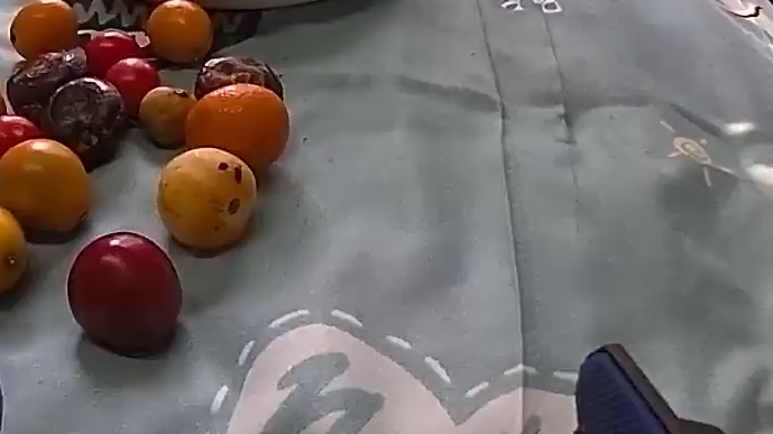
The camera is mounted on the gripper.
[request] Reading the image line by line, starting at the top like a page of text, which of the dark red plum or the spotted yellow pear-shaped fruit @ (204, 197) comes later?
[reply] the dark red plum
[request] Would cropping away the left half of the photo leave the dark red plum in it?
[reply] no
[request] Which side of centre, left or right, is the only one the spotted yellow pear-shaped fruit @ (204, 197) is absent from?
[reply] right
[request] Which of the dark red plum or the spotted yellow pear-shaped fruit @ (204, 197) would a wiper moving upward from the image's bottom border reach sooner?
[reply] the dark red plum
